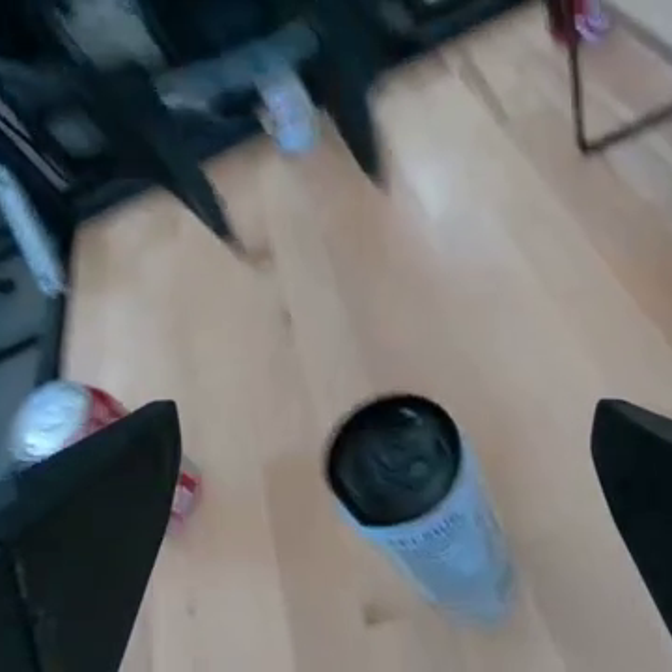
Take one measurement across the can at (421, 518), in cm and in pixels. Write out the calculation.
Physical span ≈ 4.9 cm
Edge pixels: (374, 542), (484, 487)
Apparent span = √((484 - 374)² + (542 - 487)²) = 123 px
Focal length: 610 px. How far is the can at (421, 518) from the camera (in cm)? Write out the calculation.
Depth = focal length · physical span / apparent span = 610 · 4.9 / 123 = 24.3 cm
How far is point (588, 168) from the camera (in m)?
0.49
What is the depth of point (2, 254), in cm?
74.6
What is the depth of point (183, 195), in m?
0.26
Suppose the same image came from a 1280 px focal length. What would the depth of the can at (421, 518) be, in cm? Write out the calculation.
Depth = focal length · physical span / apparent span = 1280 · 4.9 / 123 = 51.0 cm
